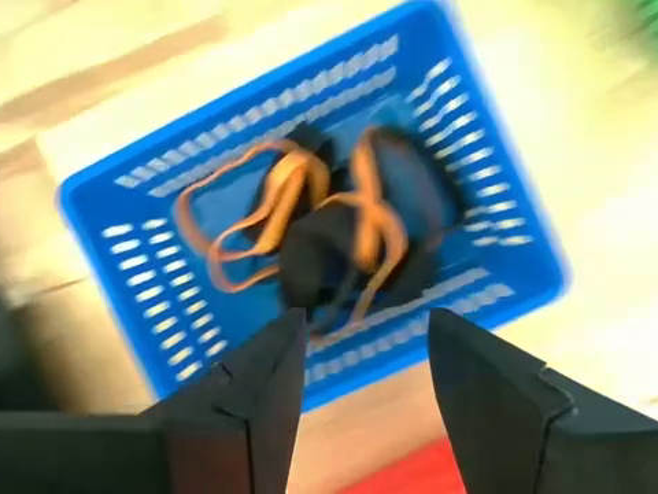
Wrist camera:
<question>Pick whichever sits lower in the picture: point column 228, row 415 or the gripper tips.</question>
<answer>point column 228, row 415</answer>
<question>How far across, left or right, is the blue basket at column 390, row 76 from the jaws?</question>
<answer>right 0.017m</answer>
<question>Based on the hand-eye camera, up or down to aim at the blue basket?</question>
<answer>up</answer>
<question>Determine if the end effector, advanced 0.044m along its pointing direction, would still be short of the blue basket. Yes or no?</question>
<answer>yes</answer>
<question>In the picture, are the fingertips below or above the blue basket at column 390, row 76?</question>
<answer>below</answer>
